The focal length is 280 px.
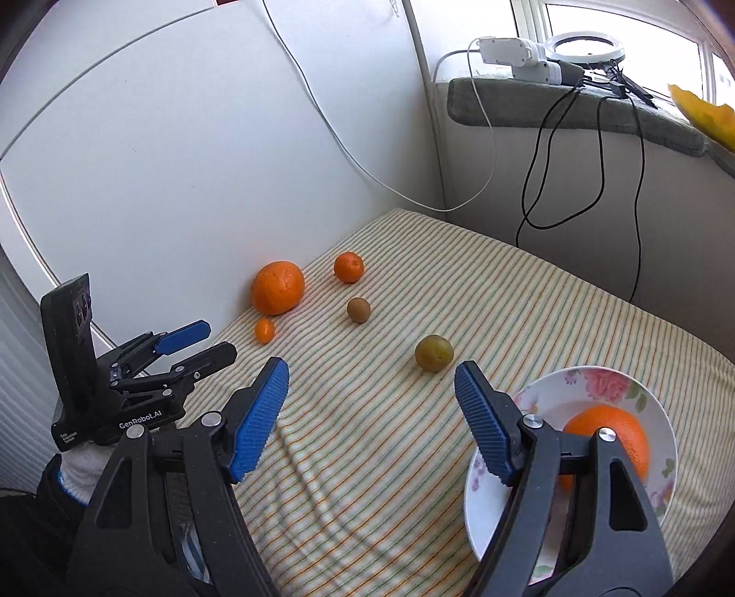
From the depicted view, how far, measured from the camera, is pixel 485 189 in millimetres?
435

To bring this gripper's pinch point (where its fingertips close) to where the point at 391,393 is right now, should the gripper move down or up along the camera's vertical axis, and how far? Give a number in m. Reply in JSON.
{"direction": "down", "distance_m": 0.054}

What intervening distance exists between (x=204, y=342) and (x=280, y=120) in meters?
0.309

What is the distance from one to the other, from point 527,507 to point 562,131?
1.368 feet

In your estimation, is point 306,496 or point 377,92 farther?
point 377,92

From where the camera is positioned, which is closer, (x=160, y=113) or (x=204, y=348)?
(x=160, y=113)

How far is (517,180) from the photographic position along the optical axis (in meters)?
0.374

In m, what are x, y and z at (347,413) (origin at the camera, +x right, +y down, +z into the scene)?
(-0.018, 0.107, 0.228)

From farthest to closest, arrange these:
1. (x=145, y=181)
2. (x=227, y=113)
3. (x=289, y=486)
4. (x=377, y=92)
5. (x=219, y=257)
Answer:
1. (x=377, y=92)
2. (x=219, y=257)
3. (x=227, y=113)
4. (x=145, y=181)
5. (x=289, y=486)

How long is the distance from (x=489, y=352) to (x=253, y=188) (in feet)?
1.039

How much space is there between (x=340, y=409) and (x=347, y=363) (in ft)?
0.157

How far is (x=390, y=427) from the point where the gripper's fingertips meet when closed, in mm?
111

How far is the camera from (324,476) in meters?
0.187

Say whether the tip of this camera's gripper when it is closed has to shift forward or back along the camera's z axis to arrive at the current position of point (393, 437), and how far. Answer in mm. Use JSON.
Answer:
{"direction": "forward", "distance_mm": 73}

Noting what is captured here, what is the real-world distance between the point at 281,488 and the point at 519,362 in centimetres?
23.2

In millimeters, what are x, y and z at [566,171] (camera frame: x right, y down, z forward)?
(275, -166, 298)

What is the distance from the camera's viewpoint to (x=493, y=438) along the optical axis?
0.071m

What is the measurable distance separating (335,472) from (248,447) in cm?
15.7

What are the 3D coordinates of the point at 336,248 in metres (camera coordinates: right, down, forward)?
(-0.049, -0.063, 0.416)

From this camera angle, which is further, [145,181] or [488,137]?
[488,137]

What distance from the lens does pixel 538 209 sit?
0.362m

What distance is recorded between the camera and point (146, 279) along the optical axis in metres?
0.258

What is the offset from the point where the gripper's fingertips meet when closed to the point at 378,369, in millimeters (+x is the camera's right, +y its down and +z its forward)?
(7, 37, 126)

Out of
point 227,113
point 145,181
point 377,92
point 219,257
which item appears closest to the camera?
point 145,181

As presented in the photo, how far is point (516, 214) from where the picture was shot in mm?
404

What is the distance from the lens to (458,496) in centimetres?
15.5

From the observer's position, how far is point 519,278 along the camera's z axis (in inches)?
11.16
